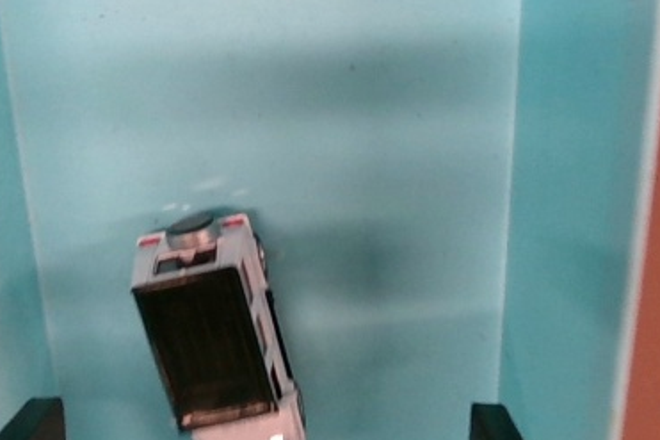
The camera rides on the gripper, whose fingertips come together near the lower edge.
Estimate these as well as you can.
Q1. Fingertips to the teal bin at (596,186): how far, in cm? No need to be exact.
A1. about 14 cm

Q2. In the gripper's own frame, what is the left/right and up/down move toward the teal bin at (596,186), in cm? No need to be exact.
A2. right: 11 cm; up: 4 cm

